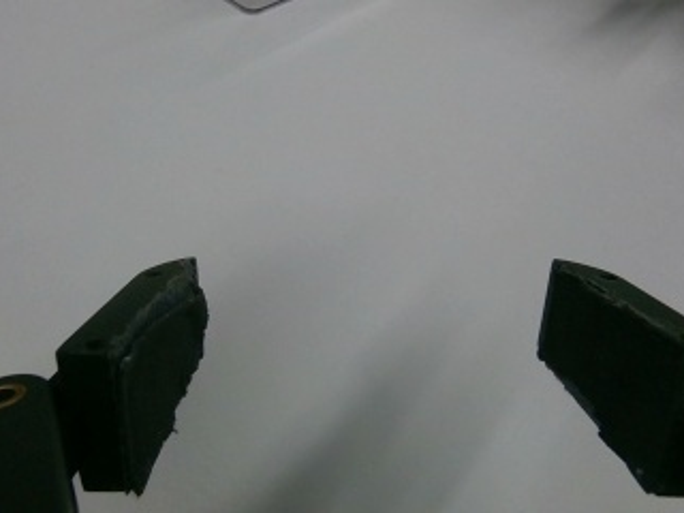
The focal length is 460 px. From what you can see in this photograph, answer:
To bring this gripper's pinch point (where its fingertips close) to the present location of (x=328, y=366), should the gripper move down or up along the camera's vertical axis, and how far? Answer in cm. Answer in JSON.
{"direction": "down", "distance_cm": 3.3}

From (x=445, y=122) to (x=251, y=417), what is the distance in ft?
0.601

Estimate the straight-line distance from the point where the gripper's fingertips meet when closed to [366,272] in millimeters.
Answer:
79

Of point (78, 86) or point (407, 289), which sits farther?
point (78, 86)

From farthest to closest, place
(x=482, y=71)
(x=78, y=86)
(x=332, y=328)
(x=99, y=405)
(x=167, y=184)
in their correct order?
(x=482, y=71) → (x=78, y=86) → (x=167, y=184) → (x=332, y=328) → (x=99, y=405)

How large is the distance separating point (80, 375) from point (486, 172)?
0.211 meters

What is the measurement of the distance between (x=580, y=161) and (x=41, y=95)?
0.283 meters

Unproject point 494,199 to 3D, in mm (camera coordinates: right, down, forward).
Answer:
(73, -27, 224)

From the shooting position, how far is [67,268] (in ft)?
0.580

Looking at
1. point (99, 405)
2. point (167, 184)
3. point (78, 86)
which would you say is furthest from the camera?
point (78, 86)

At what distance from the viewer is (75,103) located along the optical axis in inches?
9.08

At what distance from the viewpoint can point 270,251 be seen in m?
0.192

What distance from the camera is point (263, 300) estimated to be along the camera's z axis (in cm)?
17.9

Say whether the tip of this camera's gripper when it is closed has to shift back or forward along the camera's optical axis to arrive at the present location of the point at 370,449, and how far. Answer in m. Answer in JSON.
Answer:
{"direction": "forward", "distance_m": 0.039}

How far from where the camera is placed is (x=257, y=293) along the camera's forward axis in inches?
7.08

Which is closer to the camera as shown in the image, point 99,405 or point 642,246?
point 99,405

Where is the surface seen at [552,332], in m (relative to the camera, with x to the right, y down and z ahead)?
(0.043, 0.015, 0.095)

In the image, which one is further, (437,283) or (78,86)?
(78,86)

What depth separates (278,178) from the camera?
0.710 feet

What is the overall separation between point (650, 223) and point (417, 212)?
116 millimetres

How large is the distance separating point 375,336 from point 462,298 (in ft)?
0.136

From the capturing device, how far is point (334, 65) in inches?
10.71

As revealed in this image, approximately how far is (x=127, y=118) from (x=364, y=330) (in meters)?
0.160

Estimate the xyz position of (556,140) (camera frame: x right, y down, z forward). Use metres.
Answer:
(0.118, -0.064, 0.256)

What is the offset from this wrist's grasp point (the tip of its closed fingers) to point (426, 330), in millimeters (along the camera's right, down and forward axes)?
(25, 22, 67)

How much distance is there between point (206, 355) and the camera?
16.3 centimetres

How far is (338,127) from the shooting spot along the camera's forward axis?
0.241 m
